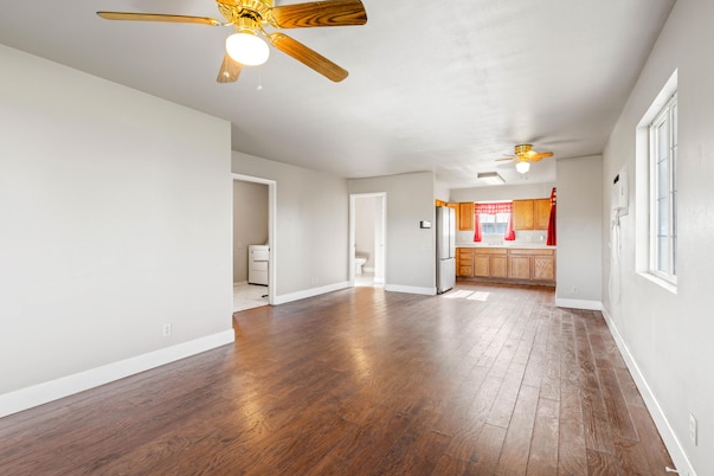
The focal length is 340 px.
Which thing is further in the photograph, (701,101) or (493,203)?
(493,203)

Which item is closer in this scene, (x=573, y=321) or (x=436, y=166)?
(x=573, y=321)

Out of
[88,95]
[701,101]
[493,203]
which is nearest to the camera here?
[701,101]

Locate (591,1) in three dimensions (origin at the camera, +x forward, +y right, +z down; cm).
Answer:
(180, 129, -130)

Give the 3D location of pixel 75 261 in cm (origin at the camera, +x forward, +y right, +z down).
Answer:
(275, -224, 18)

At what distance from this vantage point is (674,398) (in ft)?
6.10

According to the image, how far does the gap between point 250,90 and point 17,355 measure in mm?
2665

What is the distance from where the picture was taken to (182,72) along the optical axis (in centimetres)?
273

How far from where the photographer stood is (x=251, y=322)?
483 centimetres

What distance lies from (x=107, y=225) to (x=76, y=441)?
5.30ft

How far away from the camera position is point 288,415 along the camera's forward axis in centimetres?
237

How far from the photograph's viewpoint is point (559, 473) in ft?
5.69

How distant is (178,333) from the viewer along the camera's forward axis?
3.44 m

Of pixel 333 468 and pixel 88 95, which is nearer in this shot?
pixel 333 468

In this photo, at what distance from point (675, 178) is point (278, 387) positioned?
127 inches

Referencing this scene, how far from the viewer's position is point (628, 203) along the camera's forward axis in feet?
10.0

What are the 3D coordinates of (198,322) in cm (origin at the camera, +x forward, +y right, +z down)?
(363, -167, 89)

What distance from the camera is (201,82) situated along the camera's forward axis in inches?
114

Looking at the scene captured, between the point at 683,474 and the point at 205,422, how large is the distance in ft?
8.96

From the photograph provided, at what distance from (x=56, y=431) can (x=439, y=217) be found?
6.19m

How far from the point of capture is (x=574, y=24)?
6.55 feet

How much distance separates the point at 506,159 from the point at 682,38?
3.40 meters

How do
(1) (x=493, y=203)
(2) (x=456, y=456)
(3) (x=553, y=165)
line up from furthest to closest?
(1) (x=493, y=203)
(3) (x=553, y=165)
(2) (x=456, y=456)
